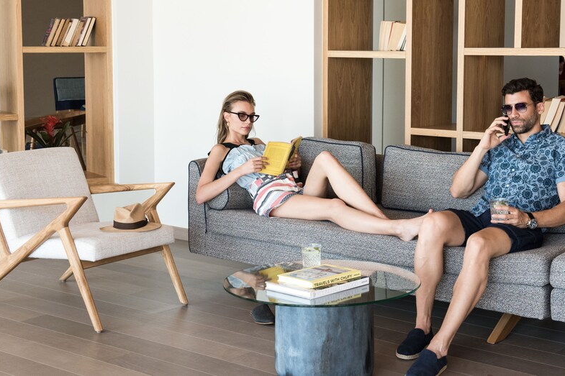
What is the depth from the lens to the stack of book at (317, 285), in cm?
303.7
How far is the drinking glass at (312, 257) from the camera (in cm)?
327.7
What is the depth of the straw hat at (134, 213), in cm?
422.3
